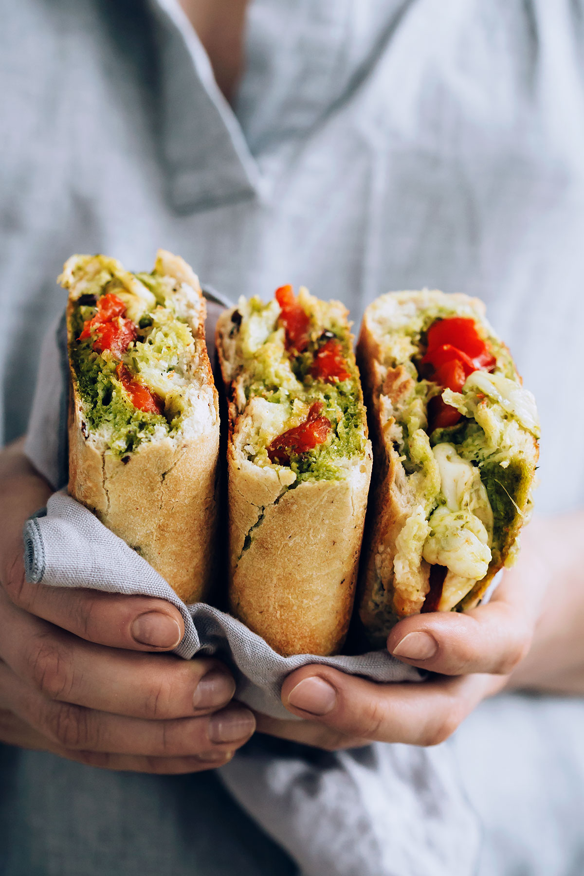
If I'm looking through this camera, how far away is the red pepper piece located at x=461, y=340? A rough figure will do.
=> about 11 in
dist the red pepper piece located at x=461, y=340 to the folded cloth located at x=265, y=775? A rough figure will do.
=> about 7 in
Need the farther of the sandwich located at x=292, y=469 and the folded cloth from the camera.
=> the folded cloth
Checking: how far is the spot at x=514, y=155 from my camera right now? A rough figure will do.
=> about 16 in
